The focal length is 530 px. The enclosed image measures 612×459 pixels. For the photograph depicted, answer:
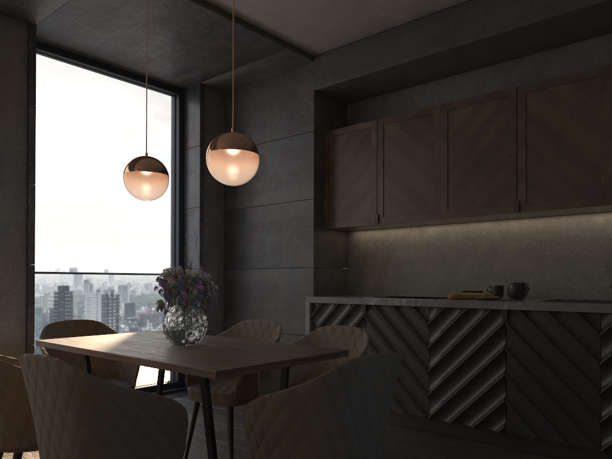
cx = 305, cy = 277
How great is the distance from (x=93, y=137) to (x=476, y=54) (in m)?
3.23

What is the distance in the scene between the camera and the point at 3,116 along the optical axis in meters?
3.82

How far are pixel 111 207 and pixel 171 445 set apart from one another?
3.36m

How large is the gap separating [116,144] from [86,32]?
0.98 metres

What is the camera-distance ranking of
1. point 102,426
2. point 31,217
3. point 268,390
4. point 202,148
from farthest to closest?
1. point 202,148
2. point 31,217
3. point 268,390
4. point 102,426

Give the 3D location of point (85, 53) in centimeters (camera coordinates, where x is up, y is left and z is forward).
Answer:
(190, 186, 446)

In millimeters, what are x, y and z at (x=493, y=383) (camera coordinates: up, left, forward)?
(-694, -1229, 3450)

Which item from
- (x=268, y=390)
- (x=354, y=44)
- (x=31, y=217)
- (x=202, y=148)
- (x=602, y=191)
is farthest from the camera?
(x=202, y=148)

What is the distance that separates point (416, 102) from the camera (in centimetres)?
450

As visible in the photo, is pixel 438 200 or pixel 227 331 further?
pixel 438 200

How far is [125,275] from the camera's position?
4846 mm

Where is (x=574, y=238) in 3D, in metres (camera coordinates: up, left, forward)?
(0.27, -1.88, 3.69)

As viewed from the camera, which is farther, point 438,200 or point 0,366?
point 438,200

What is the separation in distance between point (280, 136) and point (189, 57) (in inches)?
40.4

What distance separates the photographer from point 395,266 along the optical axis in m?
4.62

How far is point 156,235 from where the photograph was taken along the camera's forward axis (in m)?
5.09

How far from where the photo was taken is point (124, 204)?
484 cm

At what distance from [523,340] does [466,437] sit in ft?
2.61

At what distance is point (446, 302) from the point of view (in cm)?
367

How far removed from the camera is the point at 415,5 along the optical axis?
149 inches

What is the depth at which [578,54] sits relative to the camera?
12.1 feet

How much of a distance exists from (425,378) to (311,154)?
2143 millimetres

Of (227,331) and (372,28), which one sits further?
(372,28)
